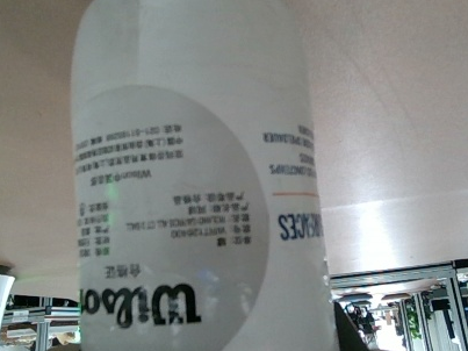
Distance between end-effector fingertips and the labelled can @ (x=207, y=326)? The labelled can @ (x=207, y=326) is 71 millimeters away.
